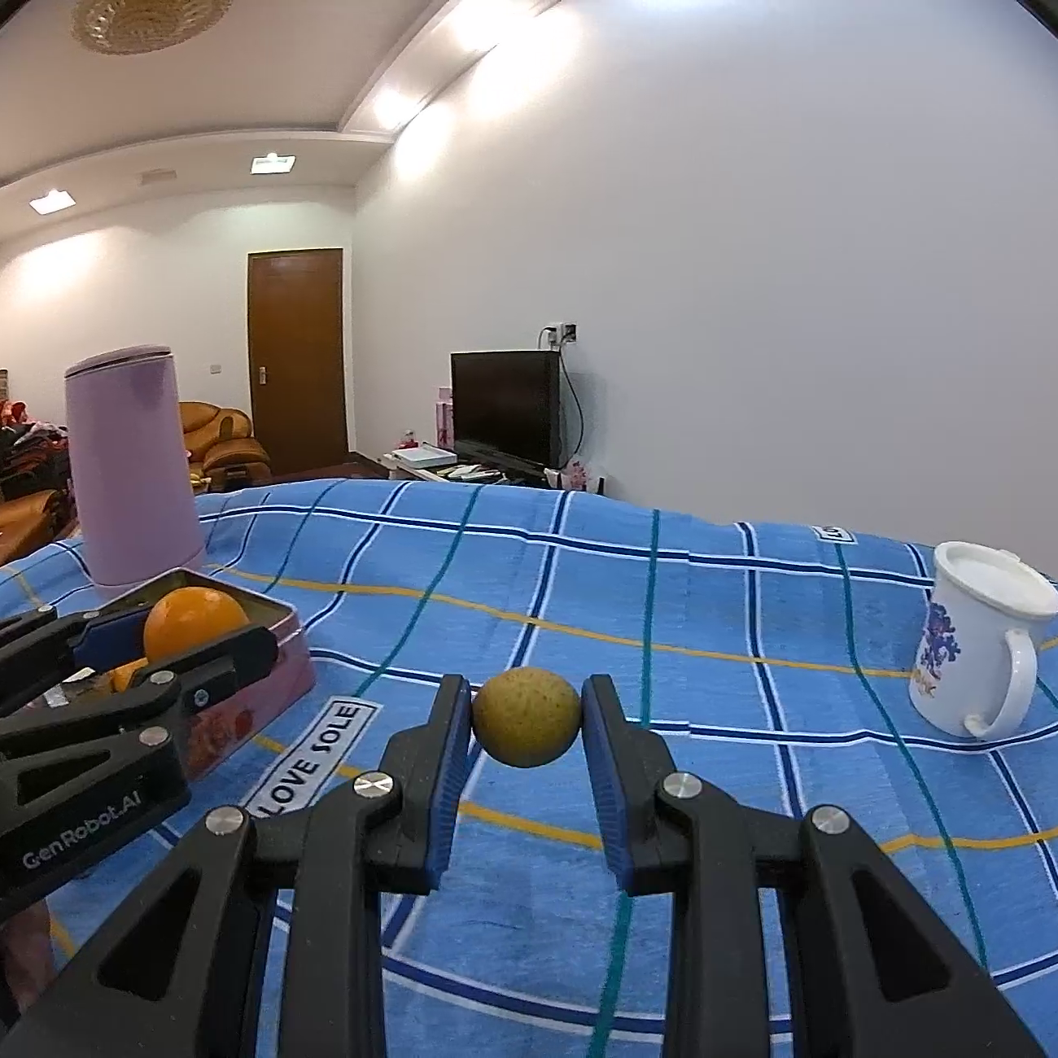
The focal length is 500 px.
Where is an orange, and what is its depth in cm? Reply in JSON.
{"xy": [183, 618], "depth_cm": 13.4}
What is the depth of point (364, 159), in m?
2.986
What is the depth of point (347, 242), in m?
3.692
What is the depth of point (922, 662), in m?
0.234
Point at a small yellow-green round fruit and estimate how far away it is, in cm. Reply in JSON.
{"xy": [526, 710], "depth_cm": 11.2}
